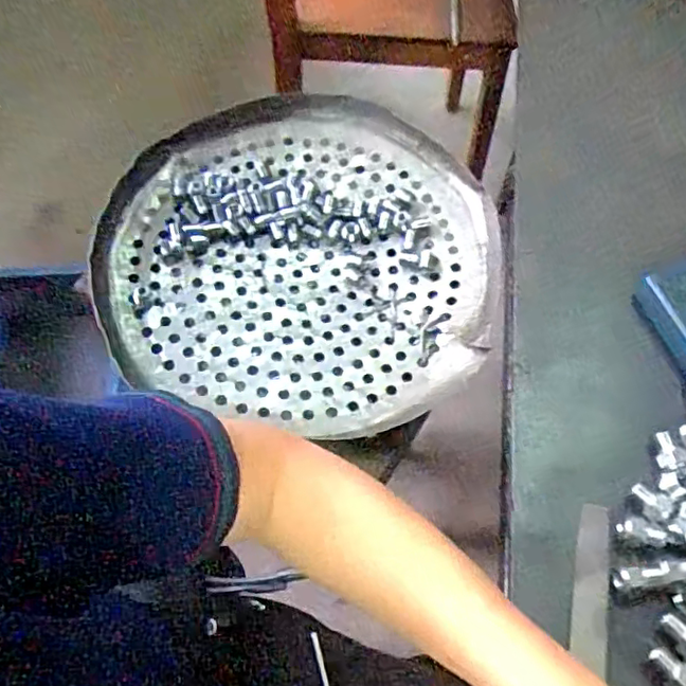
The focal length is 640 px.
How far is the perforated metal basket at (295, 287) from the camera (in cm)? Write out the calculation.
Edges: (87, 263), (502, 263)
True size ≈ 41.4 cm
Apparent size = 502 - 87 = 415 px
Depth = focal length × true size / apparent size = 640 × 41.4 / 415 = 63.8 cm
